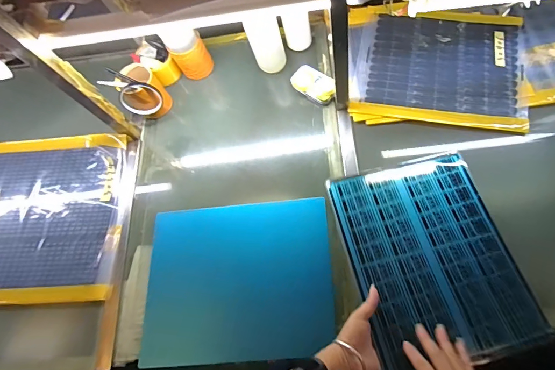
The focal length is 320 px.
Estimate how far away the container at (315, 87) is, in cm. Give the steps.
Opposite edges: (292, 74), (334, 97)
Real size ≈ 11.6 cm
Size in the image = sqrt((334 - 292)^2 + (97 - 74)^2) = 48 px
Distance from the camera = focal length * real size / size in the image = 320 * 11.6 / 48 = 77.3 cm
